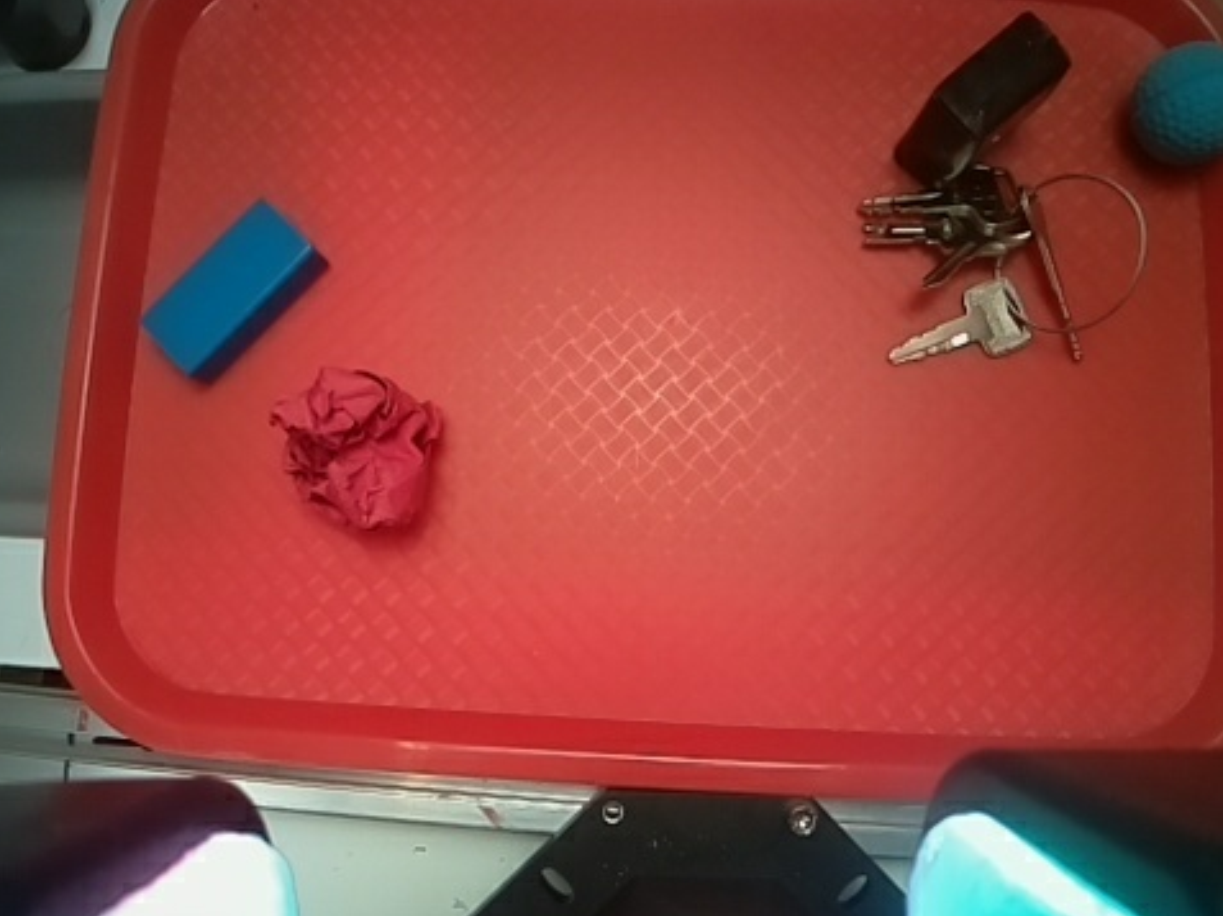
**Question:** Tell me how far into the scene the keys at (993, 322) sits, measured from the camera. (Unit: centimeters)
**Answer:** Estimated at 28.3 cm.

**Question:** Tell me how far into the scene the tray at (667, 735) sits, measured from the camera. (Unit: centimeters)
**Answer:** Estimated at 27.3 cm.

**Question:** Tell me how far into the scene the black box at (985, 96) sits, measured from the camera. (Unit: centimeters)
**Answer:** Estimated at 25.7 cm.

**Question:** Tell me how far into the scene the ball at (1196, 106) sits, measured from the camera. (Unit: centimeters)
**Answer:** Estimated at 26.2 cm.

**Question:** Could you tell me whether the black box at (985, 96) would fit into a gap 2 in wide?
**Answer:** yes

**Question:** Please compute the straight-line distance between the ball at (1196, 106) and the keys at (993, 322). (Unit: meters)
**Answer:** 0.098 m or so.

